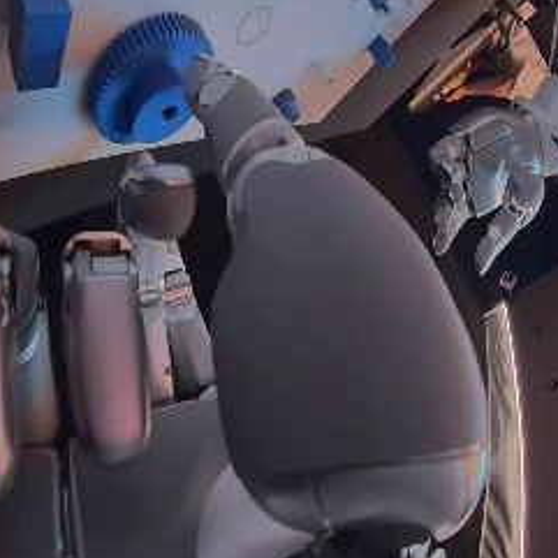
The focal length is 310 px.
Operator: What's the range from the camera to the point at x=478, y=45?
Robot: Approximately 129 cm.
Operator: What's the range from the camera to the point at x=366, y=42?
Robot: Approximately 26 cm.
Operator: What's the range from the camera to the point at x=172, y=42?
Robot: Approximately 10 cm.
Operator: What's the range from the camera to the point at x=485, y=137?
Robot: Approximately 27 cm.
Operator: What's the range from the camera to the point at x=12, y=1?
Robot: Approximately 5 cm.
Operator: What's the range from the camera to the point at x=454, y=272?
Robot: Approximately 207 cm.
